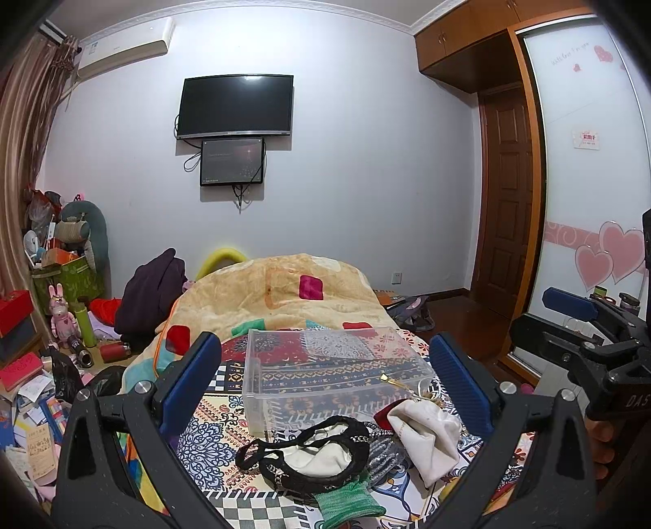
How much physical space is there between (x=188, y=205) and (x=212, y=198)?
165 millimetres

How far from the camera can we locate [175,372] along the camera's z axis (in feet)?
0.237

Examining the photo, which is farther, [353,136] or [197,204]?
[353,136]

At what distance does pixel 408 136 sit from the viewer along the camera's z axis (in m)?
1.702

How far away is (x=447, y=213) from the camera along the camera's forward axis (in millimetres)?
1979

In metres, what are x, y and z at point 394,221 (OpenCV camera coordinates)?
(0.518, -0.312, 1.844)

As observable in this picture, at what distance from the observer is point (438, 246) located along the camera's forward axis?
203.7 centimetres

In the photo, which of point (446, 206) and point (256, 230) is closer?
point (256, 230)

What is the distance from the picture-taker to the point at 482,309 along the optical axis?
194.3 centimetres

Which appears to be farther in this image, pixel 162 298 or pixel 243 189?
pixel 243 189

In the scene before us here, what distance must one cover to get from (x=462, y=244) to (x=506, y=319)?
0.829m

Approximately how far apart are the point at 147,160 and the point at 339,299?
1.496m

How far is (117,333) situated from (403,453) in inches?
39.25

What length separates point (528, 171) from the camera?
138.6 cm

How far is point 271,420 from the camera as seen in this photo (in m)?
0.261

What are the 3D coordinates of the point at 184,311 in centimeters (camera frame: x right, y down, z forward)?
(-45.2, 15.4, 69.8)

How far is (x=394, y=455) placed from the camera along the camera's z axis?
20.8 cm

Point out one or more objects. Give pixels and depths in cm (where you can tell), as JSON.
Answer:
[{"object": "dark garment", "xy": [151, 293], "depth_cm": 71.1}, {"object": "yellow patchwork blanket", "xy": [281, 293], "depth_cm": 80.6}, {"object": "clear plastic box", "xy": [326, 374]}, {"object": "white drawstring bag", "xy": [427, 431], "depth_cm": 21.6}]
